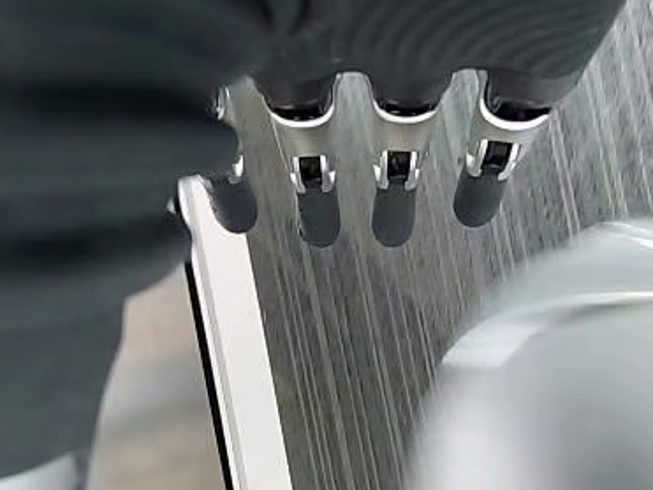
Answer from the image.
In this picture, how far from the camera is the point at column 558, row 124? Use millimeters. 631 mm
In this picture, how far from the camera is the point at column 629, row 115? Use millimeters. 598 mm
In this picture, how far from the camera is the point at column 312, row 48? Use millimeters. 77 mm
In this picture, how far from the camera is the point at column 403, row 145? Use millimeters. 151 mm
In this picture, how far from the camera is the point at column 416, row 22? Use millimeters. 73 mm
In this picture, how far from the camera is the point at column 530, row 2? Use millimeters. 68 mm
